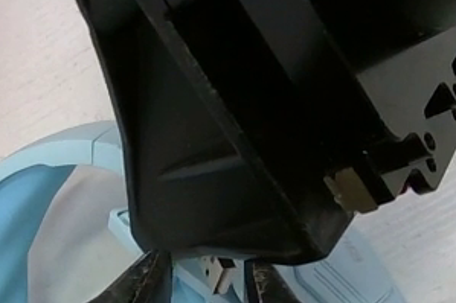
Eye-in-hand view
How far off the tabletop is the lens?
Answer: 28.0 centimeters.
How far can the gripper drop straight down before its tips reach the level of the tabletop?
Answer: 13.7 centimeters.
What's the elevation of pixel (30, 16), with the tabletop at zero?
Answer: 0.0 centimeters.
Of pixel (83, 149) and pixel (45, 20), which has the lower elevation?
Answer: Pixel (45, 20).
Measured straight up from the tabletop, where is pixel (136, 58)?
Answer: 16.6 centimeters.
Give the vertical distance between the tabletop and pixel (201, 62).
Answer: 18.6 centimeters.
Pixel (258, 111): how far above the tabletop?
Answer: 17.7 centimeters.
